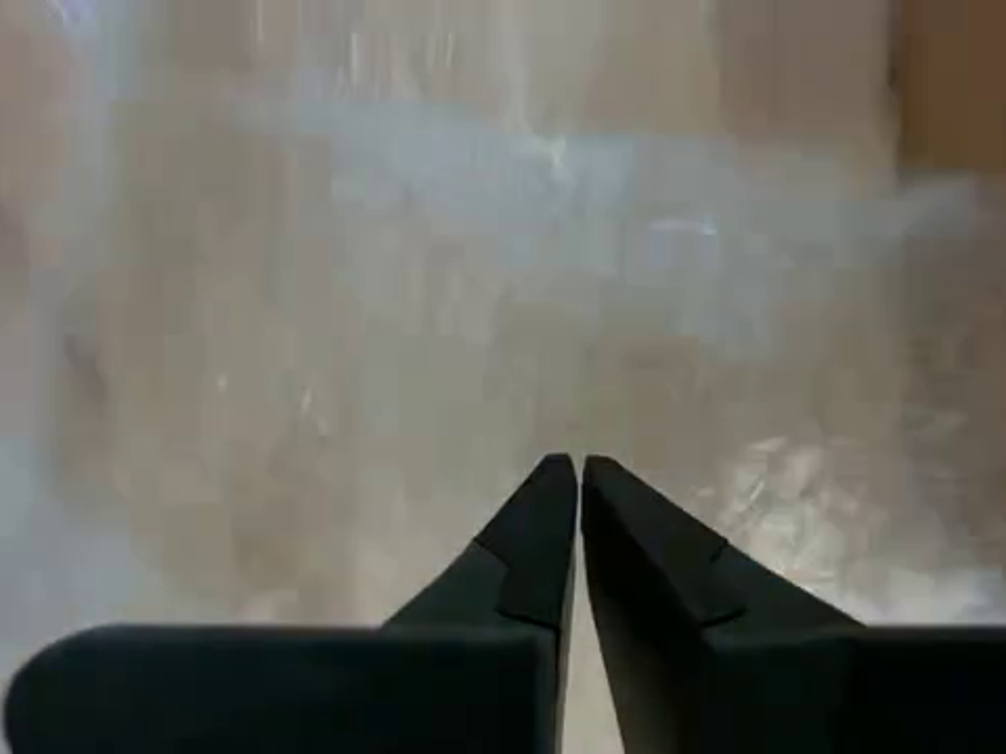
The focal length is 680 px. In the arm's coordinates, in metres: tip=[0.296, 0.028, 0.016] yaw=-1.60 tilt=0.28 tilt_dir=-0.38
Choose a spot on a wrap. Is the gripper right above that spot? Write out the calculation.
Wrap: pixel (554, 357)
Where the gripper would land: (574, 460)
Offset right in the image ≈ -0.005 m
Offset up in the image ≈ 0.020 m
Image right, in the arm's axes = (cos(yaw), sin(yaw)) = (cos(-1.60), sin(-1.60)) = (-0.029, -1.000)
Image up, in the arm's axes = (-sin(yaw), cos(yaw)) = (1.000, -0.029)
Move = offset right * image right + offset up * image up = -0.005 * (-0.029, -1.000) + 0.020 * (1.000, -0.029) = (0.020, 0.004) m
New position = tip + move = (0.296, 0.028) + (0.020, 0.004) = (0.316, 0.032) m
Distance to move = sqrt(0.020^2 + 0.004^2) = 0.02040 m
Lined up (within 0.02 m)? 0.02040 >= 0.02, so no
